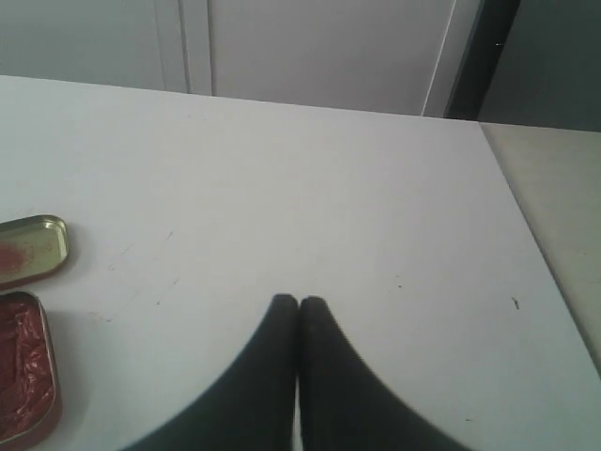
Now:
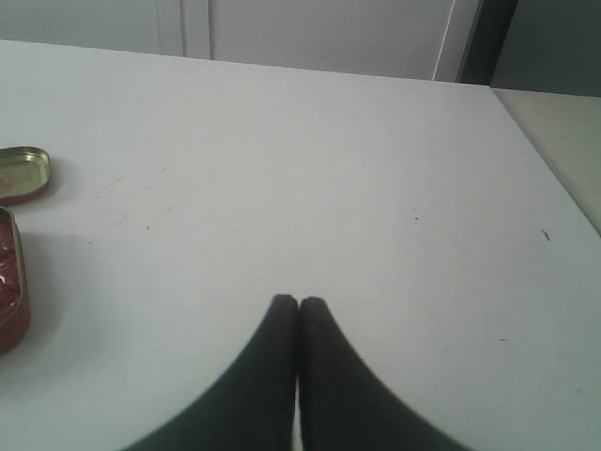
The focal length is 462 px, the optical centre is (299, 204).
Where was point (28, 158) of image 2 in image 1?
[47, 225]
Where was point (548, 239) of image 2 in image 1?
[518, 307]
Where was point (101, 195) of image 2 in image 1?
[115, 267]
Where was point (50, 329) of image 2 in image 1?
[79, 415]
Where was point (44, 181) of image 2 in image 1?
[64, 254]
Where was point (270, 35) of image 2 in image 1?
[268, 65]
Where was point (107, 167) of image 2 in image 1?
[118, 233]
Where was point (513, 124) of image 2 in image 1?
[496, 170]
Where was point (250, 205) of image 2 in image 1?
[249, 274]
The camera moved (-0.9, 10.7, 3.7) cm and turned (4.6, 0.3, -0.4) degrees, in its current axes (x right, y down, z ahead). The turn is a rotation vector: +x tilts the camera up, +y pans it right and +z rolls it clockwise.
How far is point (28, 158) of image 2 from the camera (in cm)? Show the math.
In image 1: (47, 225)
Lens distortion: small
Corrected for the turn = (47, 225) rotated by (-4.6, -0.3, 0.4) degrees = (42, 261)
Parallax in y = 261 - 158 = 103 px
Pixels from centre = 261 - 204 = 57 px
Depth = (focal length * move down - pixels from centre * move ahead) / parallax = (462 * 10.7 - 57 * 3.7) / 103 = (4943.4 - 210.9) / 103 = 4732.5 / 103 = 45.9 cm
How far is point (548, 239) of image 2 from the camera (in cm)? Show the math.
In image 1: (518, 307)
Lens distortion: small
Corrected for the turn = (518, 307) rotated by (-4.6, -0.3, 0.4) degrees = (519, 348)
Parallax in y = 348 - 239 = 109 px
Pixels from centre = 348 - 204 = 144 px
Depth = (focal length * move down - pixels from centre * move ahead) / parallax = (462 * 10.7 - 144 * 3.7) / 109 = (4943.4 - 532.8) / 109 = 4410.6 / 109 = 40.5 cm
